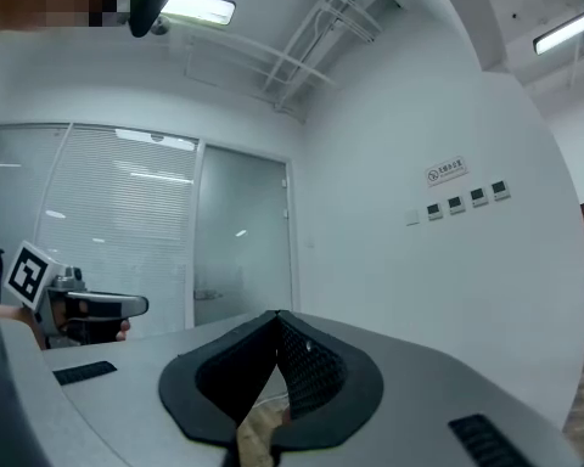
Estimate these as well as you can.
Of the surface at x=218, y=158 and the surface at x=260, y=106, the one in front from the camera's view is the surface at x=218, y=158.
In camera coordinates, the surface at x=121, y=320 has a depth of 16 centimeters.
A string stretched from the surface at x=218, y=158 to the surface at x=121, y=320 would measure 168 centimeters.
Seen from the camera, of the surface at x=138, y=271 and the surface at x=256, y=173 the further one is the surface at x=256, y=173.
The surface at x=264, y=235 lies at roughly 166 centimeters from the camera.
